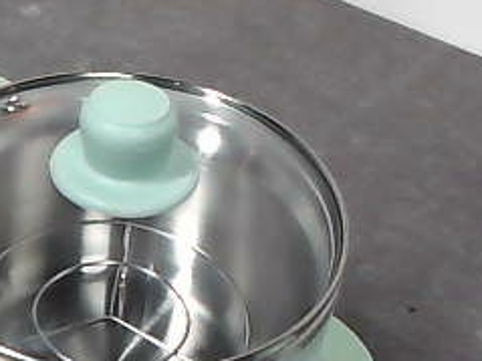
Hey, how wide's the lid knob? Report lengths in centimetres. No need to be exact. Spell it out.
Answer: Four centimetres.
How far off is the lid knob from whoever took this picture? Report lengths in centimetres. No need to be exact. Spell it out.
Answer: Twenty-eight centimetres.
